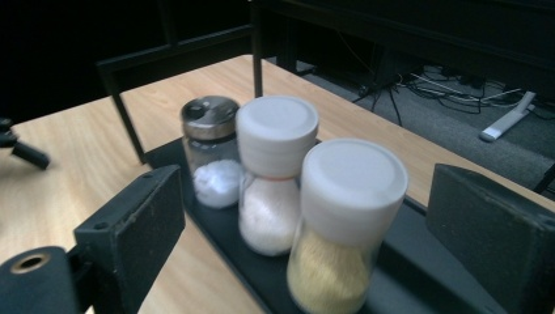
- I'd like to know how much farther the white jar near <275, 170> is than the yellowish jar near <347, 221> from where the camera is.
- 4.0cm
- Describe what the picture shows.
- Three seasoning containers stand in a black rack on a light wooden table, with dark gripper jaws on either side and cables on the floor behind.
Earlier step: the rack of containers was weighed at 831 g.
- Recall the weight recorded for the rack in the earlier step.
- 831 g
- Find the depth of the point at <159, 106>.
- 44.2cm
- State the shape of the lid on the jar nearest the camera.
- Round, like a short cylinder
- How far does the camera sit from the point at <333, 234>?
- 14.0cm
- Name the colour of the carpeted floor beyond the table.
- Grey
